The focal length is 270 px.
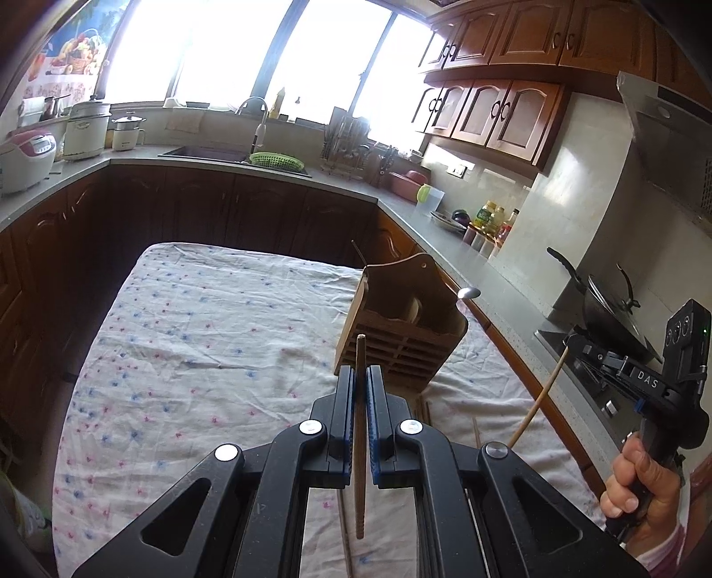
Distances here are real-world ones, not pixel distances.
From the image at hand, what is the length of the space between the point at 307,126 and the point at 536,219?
1.43 metres

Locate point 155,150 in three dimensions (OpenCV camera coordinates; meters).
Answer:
(-1.107, -0.824, 1.007)

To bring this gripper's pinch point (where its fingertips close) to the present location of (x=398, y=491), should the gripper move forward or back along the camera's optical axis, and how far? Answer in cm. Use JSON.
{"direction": "forward", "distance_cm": 13.1}

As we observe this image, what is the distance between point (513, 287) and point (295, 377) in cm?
87.4

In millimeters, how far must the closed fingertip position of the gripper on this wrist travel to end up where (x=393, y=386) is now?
315

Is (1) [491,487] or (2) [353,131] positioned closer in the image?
(1) [491,487]

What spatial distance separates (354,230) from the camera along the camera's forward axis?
56.12 inches

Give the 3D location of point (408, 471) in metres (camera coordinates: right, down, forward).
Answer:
(0.013, 0.046, 0.066)

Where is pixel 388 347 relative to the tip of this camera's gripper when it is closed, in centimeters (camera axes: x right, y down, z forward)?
(4.1, 2.9, 26.2)

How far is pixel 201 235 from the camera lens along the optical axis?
3.775ft

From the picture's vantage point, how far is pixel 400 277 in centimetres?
40.4

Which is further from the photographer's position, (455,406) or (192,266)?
(192,266)

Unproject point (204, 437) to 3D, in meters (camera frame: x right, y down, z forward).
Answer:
(-0.181, 0.156, 0.257)

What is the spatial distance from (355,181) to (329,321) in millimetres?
1327

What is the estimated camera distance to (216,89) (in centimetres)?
123.2

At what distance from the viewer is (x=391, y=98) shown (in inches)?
66.17

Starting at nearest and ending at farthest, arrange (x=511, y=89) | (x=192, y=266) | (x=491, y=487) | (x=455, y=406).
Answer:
(x=491, y=487) → (x=455, y=406) → (x=192, y=266) → (x=511, y=89)

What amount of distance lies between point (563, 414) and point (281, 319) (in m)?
0.59

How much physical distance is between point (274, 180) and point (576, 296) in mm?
1371

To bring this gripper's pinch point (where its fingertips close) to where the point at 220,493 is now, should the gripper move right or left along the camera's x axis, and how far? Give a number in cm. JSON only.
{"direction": "left", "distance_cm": 3.3}

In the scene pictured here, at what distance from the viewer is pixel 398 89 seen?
64.64 inches

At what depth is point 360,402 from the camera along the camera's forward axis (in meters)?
0.11

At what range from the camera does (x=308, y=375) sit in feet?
1.31

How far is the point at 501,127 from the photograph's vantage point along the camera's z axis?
1.00 meters

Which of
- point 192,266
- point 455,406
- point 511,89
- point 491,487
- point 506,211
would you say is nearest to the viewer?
point 491,487

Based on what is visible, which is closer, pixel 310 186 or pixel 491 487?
pixel 491 487

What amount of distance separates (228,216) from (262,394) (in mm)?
1090
